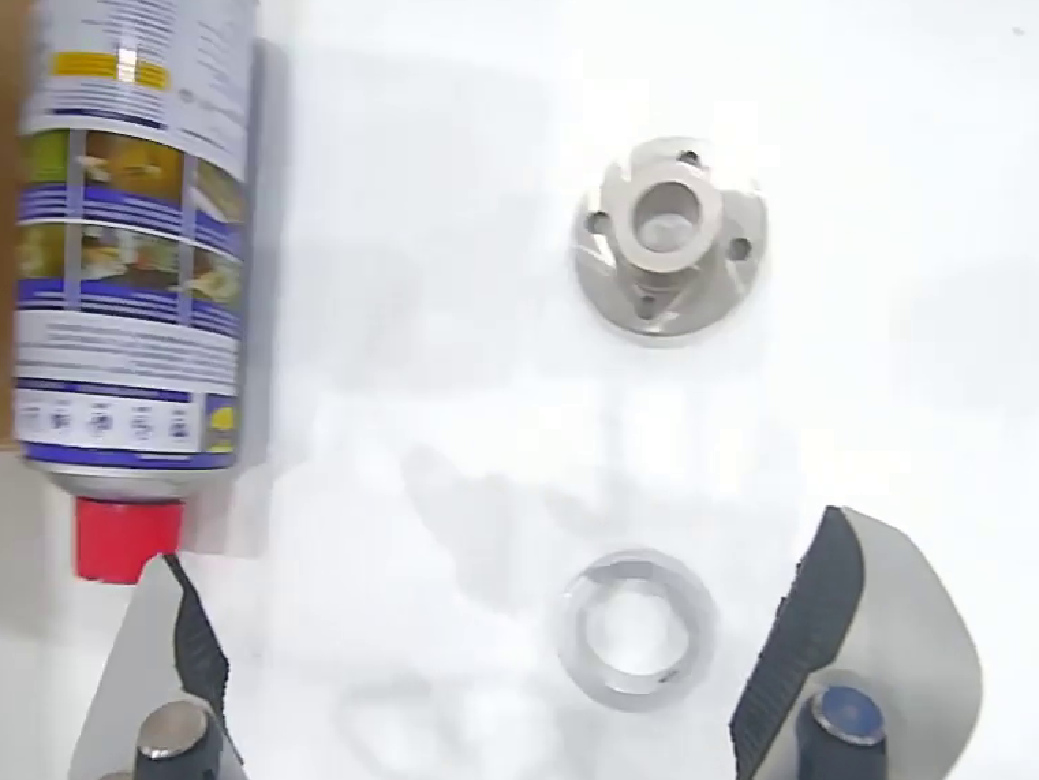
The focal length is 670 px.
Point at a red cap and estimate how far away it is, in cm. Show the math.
Pixel: (118, 541)
Endpoints: (75, 540), (178, 543)
Size in pixels = sqrt((178 - 75)^2 + (543 - 540)^2) = 103 px
True size: about 3.2 cm
Distance = focal length * true size / size in pixels = 670 * 3.2 / 103 = 20.8 cm
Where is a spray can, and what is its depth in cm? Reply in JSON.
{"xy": [141, 41], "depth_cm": 17.8}
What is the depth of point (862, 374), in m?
0.194
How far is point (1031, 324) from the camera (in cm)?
18.1
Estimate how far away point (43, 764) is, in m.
0.294
